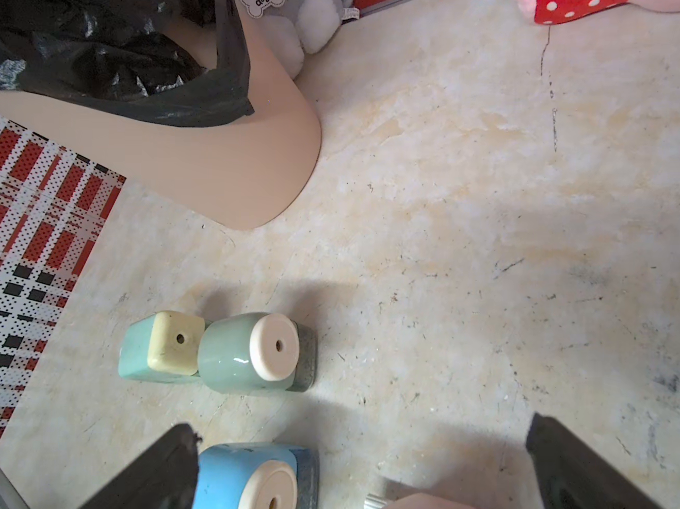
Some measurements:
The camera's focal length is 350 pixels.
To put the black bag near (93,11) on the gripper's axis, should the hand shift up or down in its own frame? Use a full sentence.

To aim directly at the black bag near (93,11), the end effector must shift, in its own frame, up.

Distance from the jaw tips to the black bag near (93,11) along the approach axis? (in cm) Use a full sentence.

In the gripper's forward direction, the gap from the tips to the black bag near (93,11) measures 19.2 cm.

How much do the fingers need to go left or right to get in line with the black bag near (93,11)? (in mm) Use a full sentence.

Taken left-right from the claw, the black bag near (93,11) is located 169 mm left.

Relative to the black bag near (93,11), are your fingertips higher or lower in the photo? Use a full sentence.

The fingertips are lower in the photo.

